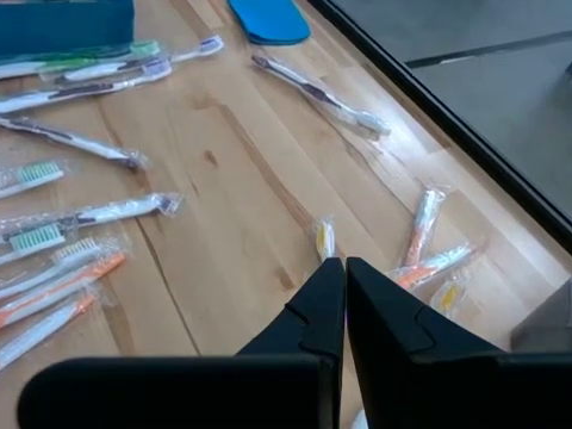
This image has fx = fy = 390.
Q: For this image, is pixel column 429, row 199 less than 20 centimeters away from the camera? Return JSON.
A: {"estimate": false}
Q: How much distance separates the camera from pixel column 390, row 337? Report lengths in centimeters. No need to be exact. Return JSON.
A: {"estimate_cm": 6}
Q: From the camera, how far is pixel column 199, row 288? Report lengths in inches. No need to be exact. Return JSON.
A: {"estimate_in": 12}
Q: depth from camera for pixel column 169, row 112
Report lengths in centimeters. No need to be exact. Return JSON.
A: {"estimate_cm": 41}
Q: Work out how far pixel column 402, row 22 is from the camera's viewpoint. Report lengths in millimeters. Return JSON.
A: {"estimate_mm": 2508}
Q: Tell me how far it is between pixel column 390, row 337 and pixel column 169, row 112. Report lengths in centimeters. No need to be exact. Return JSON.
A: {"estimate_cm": 39}
